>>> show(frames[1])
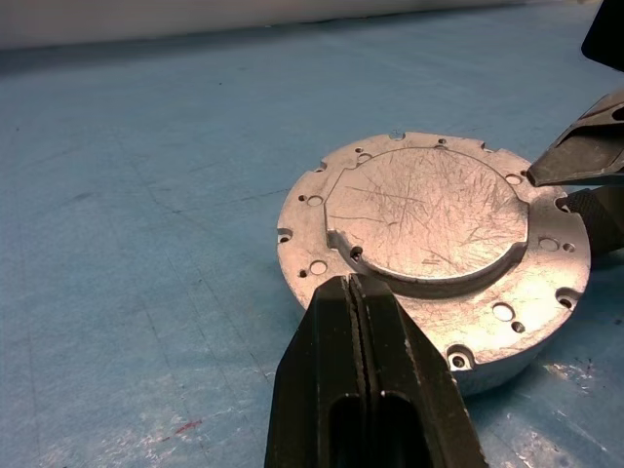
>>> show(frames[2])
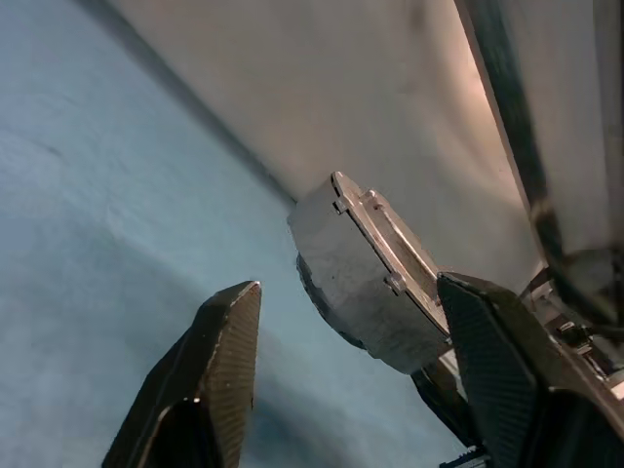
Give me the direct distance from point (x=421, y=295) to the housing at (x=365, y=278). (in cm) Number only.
2
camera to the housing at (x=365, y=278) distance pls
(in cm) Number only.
12
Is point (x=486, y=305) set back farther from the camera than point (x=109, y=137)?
no
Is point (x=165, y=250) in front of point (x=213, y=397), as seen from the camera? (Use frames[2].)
no
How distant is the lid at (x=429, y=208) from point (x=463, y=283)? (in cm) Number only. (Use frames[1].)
3
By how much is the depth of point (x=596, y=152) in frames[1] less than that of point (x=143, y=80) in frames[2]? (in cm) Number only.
24
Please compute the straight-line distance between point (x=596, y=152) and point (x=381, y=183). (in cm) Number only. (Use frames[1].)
8
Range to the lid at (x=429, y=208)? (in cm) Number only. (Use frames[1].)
12
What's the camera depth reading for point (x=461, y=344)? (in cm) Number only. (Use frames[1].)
10
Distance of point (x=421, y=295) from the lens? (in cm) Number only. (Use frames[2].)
12
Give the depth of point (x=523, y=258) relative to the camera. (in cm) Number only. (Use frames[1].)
11
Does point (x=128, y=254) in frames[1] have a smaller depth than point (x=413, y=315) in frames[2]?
no
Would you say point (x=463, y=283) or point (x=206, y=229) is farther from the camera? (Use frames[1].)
point (x=206, y=229)
